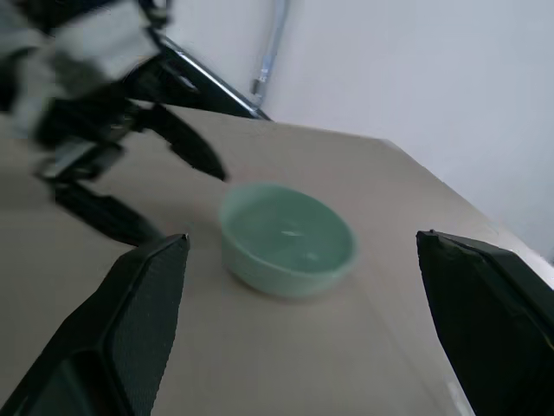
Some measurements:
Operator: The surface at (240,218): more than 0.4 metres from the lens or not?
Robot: No
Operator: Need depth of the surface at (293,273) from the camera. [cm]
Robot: I'd estimate 26.6 centimetres.
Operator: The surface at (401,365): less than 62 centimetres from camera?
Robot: Yes
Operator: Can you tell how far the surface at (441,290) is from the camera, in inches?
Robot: Approximately 3.4 inches.
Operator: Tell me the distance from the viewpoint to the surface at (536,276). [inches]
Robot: Its depth is about 2.7 inches.
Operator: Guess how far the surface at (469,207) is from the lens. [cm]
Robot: Maybe 66.0 centimetres.
